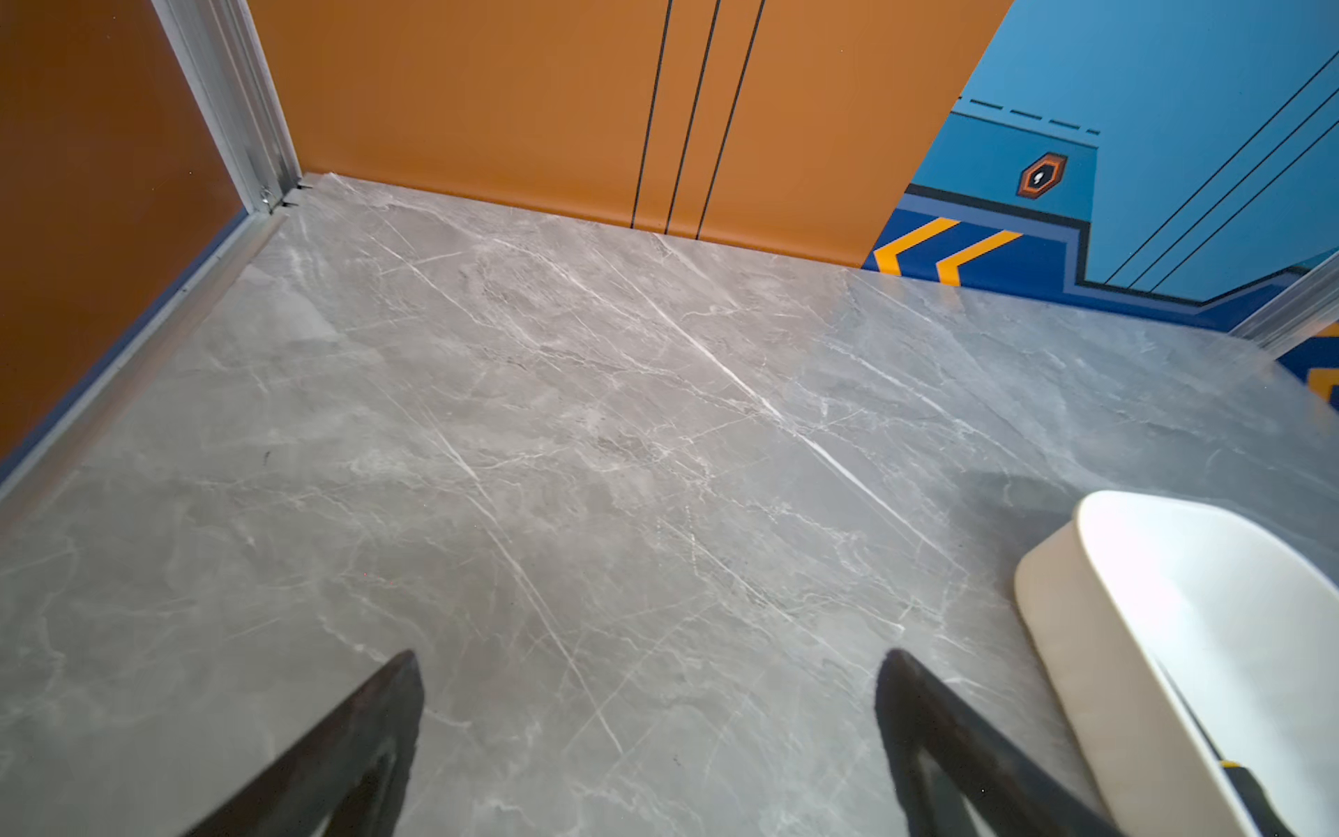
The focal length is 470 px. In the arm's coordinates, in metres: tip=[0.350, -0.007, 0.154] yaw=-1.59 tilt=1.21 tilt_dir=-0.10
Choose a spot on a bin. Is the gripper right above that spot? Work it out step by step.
Bin: pixel (1072, 653)
Spot straight below the gripper: (587, 780)
Gap right in the picture ≈ 0.247 m
Gap up in the picture ≈ 0.050 m
Picture right, in the arm's axes = (cos(yaw), sin(yaw)) = (cos(-1.59), sin(-1.59)) = (-0.019, -1.000)
Picture up, in the arm's axes = (-sin(yaw), cos(yaw)) = (1.000, -0.019)
Move = gap right × picture right + gap up × picture up = 0.247 × (-0.019, -1.000) + 0.050 × (1.000, -0.019) = (0.045, -0.248) m
New position = tip + move = (0.350, -0.007) + (0.045, -0.248) = (0.395, -0.255) m
Distance to move = √(0.045² + (-0.248)²) = 0.252 m
Lined up (within 0.02 m)? 0.252 ≥ 0.02, so no
